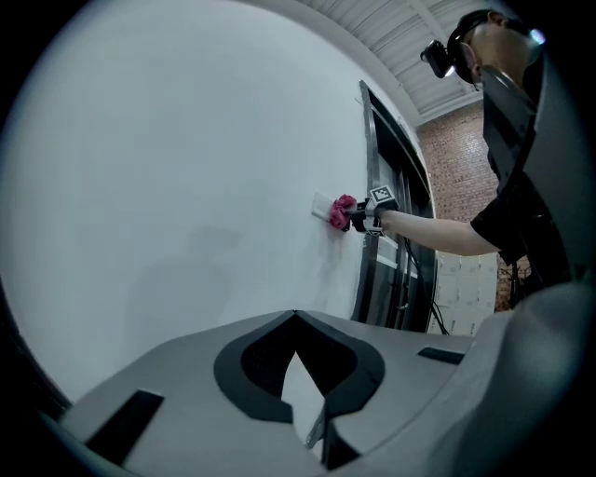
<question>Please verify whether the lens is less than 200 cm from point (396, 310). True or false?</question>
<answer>True</answer>
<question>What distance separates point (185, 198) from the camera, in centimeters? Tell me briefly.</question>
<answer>It's about 27.2 cm away.</answer>
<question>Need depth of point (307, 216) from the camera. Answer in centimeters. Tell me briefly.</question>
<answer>Around 45.1 cm.</answer>
